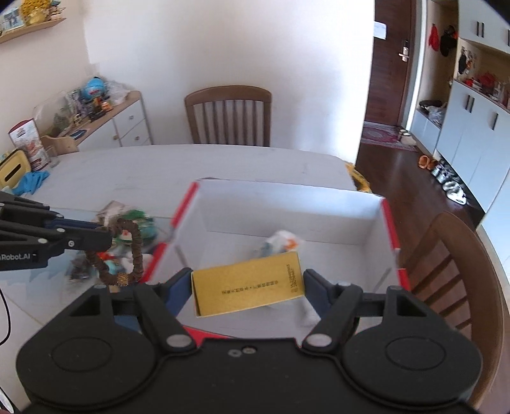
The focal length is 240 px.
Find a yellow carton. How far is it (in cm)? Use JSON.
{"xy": [249, 283], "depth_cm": 12.9}
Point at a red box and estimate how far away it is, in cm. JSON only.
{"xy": [390, 223], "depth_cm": 26.8}
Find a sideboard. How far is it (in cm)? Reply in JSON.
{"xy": [105, 124], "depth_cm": 93.0}
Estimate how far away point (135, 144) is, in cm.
121.5
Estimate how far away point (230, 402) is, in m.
0.037
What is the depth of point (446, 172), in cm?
165.2
